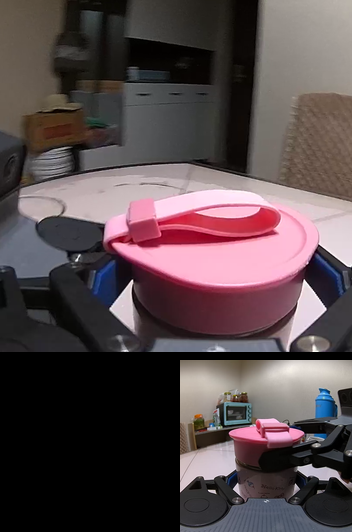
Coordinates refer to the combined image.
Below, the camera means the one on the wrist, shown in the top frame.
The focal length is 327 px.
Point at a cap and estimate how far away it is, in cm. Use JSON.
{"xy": [216, 271], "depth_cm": 11.2}
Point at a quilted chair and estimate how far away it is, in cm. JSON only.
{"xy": [338, 140], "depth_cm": 118.8}
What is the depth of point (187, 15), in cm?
266.8
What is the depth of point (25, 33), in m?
1.85
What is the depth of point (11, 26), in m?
1.74
